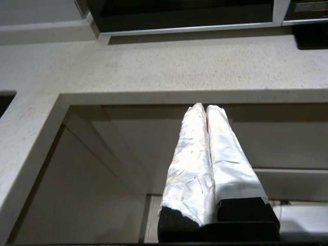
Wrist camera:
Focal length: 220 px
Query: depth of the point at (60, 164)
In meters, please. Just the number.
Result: 0.486
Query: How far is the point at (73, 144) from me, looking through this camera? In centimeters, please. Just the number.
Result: 52.7
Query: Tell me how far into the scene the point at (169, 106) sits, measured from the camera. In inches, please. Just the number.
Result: 18.4
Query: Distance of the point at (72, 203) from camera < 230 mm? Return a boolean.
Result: False
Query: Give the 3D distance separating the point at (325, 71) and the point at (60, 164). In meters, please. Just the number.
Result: 0.545
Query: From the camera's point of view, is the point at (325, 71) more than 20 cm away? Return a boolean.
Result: True
